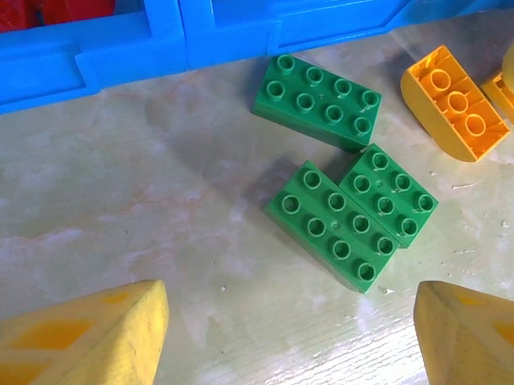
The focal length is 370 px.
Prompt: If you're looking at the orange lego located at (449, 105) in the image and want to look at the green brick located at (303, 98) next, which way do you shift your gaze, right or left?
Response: Left.

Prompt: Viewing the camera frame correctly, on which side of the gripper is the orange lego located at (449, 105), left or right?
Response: Right.

